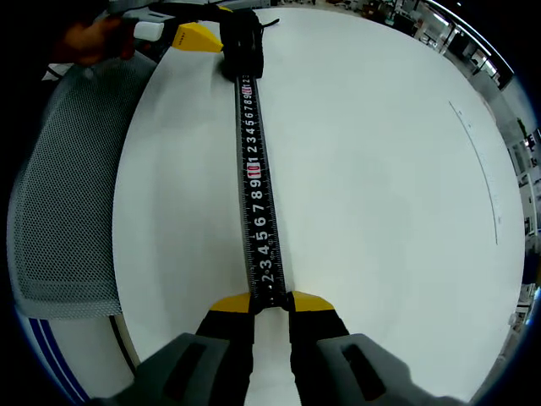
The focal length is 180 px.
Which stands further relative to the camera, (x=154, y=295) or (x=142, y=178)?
(x=142, y=178)

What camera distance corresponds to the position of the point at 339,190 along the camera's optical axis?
5.48 inches

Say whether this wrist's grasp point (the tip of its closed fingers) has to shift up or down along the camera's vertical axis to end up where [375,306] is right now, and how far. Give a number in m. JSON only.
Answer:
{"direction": "down", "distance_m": 0.021}

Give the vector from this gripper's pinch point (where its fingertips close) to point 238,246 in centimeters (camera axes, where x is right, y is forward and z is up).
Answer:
(-3.0, 0.7, 3.4)

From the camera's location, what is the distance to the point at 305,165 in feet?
0.475

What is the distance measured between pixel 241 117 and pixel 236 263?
123 mm

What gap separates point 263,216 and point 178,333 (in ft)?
0.442

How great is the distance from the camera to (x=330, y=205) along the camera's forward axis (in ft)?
0.449

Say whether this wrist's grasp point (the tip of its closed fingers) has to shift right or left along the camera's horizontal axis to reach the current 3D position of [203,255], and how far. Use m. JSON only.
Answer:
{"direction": "left", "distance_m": 0.059}

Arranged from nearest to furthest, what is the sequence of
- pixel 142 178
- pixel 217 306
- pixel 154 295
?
pixel 217 306, pixel 154 295, pixel 142 178

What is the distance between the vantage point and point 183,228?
13.7 centimetres

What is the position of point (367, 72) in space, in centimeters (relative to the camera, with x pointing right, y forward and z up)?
(13.8, 17.4, 20.0)

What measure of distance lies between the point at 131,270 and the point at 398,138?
313mm

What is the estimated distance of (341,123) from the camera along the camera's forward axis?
0.502 feet

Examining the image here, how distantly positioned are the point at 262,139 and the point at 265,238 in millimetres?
79

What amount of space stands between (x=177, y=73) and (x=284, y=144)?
0.742 feet

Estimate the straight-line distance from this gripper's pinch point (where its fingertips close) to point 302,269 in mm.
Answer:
25

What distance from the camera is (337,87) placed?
165 mm

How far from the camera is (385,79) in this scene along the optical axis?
0.172 meters

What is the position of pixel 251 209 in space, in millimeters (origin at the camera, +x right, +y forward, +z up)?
(-14, 123, 0)

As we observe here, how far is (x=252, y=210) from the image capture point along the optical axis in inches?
4.84

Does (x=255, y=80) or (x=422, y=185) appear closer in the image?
(x=422, y=185)

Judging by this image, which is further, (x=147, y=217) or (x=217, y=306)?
(x=147, y=217)

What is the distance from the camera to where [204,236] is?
136 millimetres

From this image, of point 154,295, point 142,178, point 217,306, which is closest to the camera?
point 217,306

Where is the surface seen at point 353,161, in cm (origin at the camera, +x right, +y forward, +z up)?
(7.3, 14.4, 4.3)

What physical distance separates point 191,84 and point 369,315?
0.327 m
